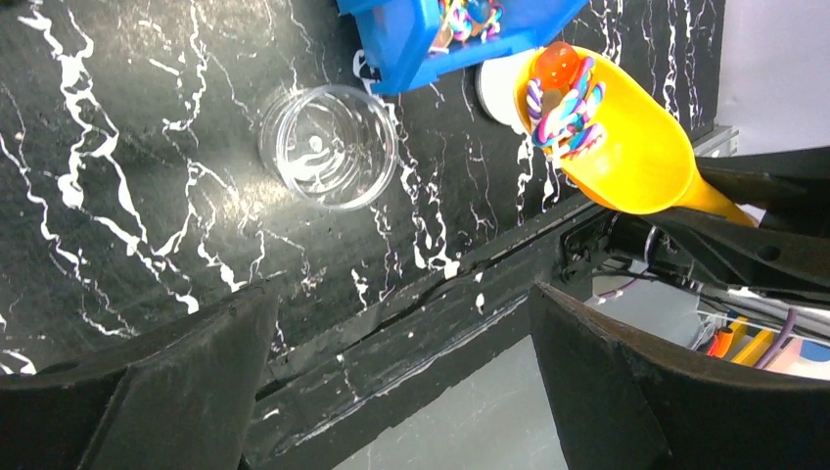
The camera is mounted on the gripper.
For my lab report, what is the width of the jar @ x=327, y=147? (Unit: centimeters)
11 centimeters
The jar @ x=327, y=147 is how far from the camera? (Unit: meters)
0.34 meters
